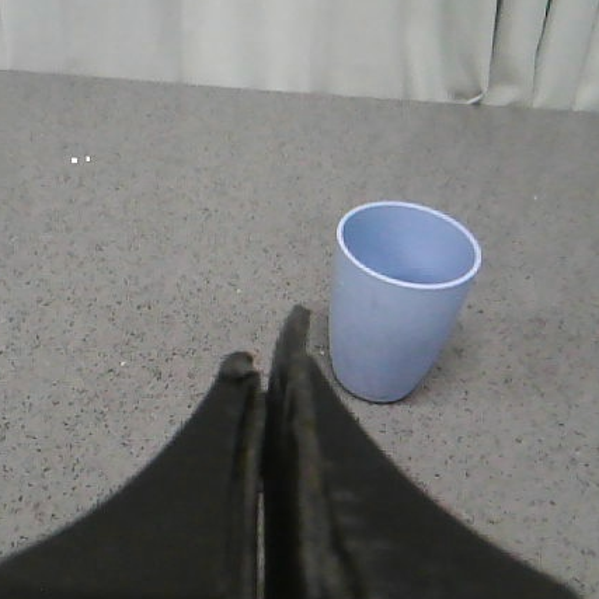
the blue cup width, estimated: 6.9 cm
object length the blue cup: 11.7 cm
the blue cup distance from viewpoint: 42.0 cm
